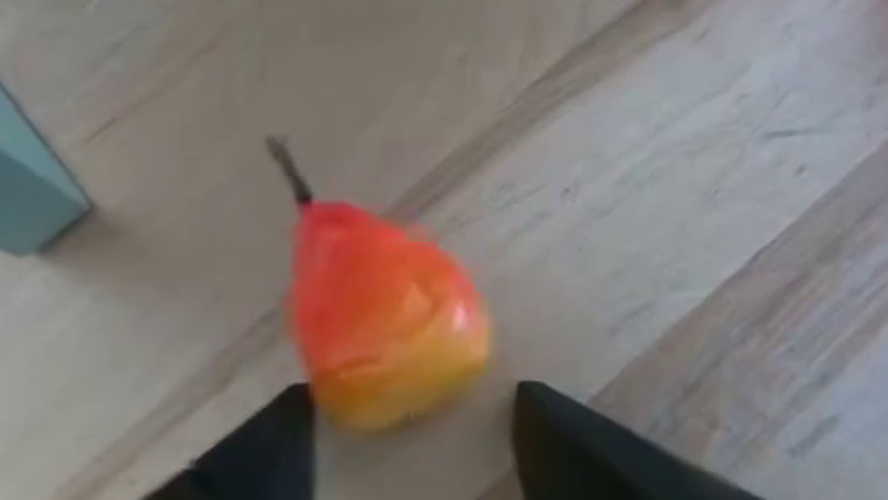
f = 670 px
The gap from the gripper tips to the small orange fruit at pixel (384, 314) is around 1.9 centimeters.
